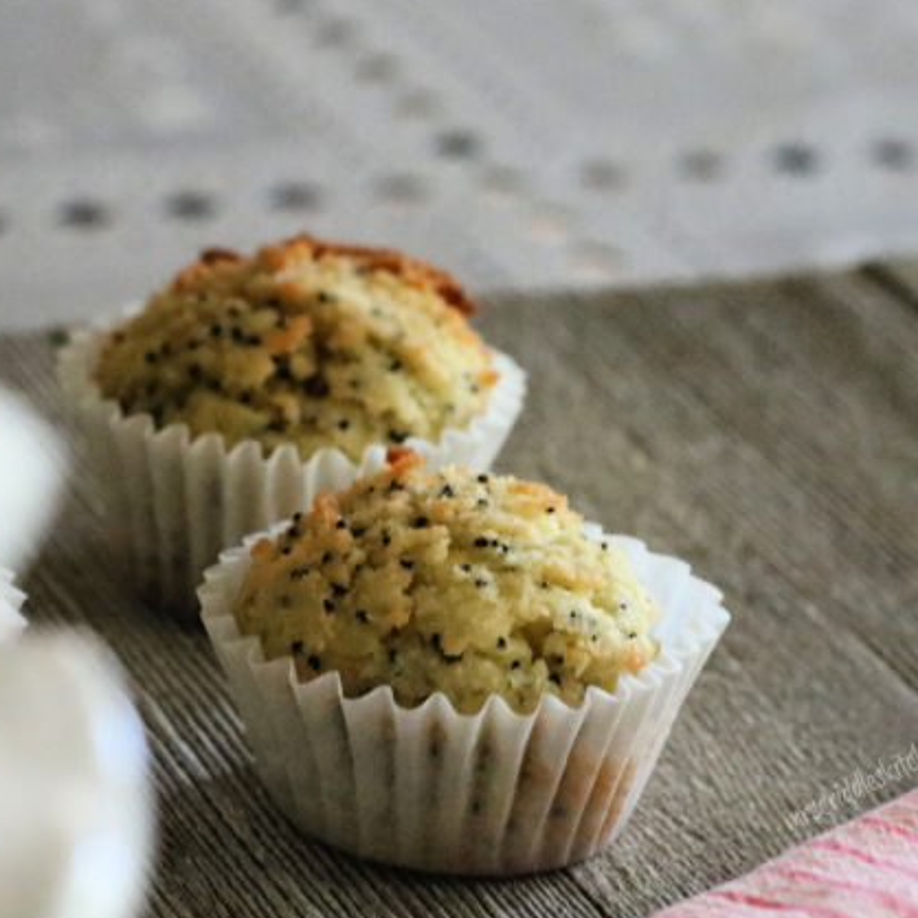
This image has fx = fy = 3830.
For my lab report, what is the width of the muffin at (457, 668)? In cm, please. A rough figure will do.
The true width of the muffin at (457, 668) is 5 centimeters.
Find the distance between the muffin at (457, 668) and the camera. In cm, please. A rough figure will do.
The z-distance from the camera to the muffin at (457, 668) is 40 centimeters.
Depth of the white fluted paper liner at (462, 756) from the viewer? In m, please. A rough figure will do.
The depth of the white fluted paper liner at (462, 756) is 0.39 meters.
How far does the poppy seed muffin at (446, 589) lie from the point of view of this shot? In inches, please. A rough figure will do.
From the lens, the poppy seed muffin at (446, 589) is about 16 inches away.
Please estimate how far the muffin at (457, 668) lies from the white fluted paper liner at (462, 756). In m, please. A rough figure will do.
In the real scene, the muffin at (457, 668) and the white fluted paper liner at (462, 756) are separated by 0.01 meters, point to point.
